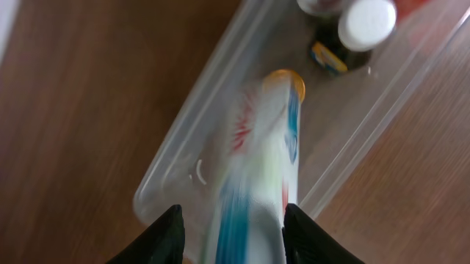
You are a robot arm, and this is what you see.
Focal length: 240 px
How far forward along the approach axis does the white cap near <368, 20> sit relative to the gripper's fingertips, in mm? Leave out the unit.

88

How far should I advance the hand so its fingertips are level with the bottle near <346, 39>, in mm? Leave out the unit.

93

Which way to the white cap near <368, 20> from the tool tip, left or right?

right

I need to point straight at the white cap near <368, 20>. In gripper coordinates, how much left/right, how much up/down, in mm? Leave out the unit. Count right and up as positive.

[81, 70]

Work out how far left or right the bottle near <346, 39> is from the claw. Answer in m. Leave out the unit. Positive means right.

0.072

